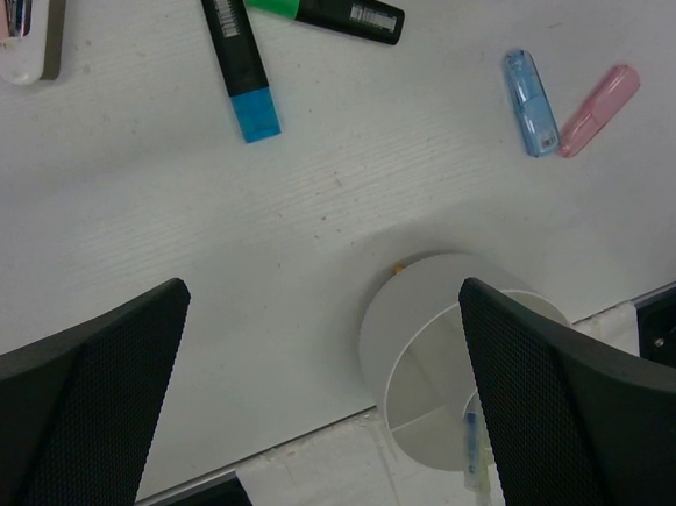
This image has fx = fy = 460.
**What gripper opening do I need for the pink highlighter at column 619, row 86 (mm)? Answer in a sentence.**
The real-world width of the pink highlighter at column 619, row 86 is close to 26 mm.

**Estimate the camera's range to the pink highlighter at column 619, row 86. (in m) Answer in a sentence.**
The pink highlighter at column 619, row 86 lies at roughly 0.362 m from the camera.

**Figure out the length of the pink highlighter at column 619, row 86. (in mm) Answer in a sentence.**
The physical length of the pink highlighter at column 619, row 86 comes to roughly 86 mm.

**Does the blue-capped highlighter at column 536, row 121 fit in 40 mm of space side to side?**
Yes

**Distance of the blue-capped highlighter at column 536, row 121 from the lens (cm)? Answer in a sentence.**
Along the camera's viewing axis, the blue-capped highlighter at column 536, row 121 is 35.3 cm out.

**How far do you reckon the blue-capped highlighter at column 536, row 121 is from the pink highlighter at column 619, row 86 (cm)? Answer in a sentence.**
The straight-line distance between the blue-capped highlighter at column 536, row 121 and the pink highlighter at column 619, row 86 is 7.8 cm.

